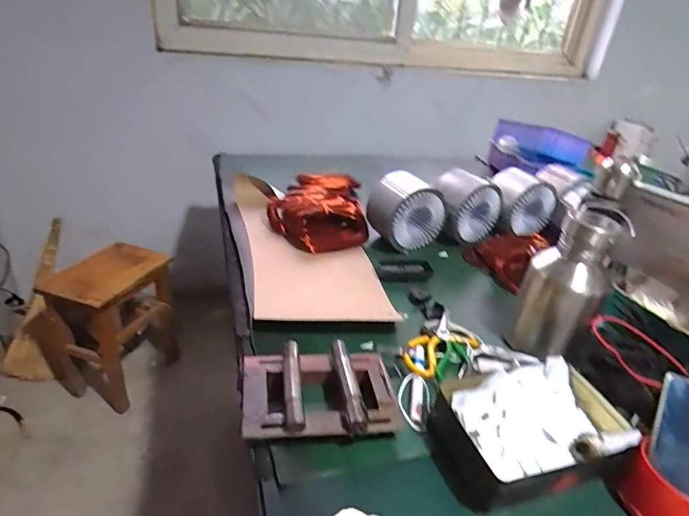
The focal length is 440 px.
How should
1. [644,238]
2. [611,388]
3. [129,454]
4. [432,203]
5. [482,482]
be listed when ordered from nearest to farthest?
1. [482,482]
2. [611,388]
3. [644,238]
4. [432,203]
5. [129,454]

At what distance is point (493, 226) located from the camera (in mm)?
1128

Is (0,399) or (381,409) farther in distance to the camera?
(0,399)

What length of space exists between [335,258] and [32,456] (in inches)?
47.41

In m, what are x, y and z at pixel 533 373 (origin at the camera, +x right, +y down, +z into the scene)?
(0.268, 0.163, 0.624)

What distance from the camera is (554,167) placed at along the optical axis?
1.22 m

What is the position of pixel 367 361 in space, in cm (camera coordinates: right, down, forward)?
(3.3, 15.1, 64.3)

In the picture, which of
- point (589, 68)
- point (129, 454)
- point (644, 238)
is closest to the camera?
point (644, 238)

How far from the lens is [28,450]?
139.4cm

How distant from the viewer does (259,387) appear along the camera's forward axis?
58.2 cm

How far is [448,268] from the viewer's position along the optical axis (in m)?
1.05

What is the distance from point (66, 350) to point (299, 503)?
1.23m

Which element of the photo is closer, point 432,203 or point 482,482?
point 482,482

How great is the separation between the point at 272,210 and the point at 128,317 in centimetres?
84.9

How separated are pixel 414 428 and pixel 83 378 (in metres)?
1.42

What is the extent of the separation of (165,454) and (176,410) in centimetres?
17.9

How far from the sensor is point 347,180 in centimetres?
126.8

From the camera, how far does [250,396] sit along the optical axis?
0.57 metres

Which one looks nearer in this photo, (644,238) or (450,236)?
(644,238)

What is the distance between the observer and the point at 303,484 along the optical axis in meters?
0.50

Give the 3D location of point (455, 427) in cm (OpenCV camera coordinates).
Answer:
(14.5, 22.2, 57.9)

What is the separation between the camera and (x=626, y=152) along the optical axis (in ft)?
7.73

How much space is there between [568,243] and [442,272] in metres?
0.39
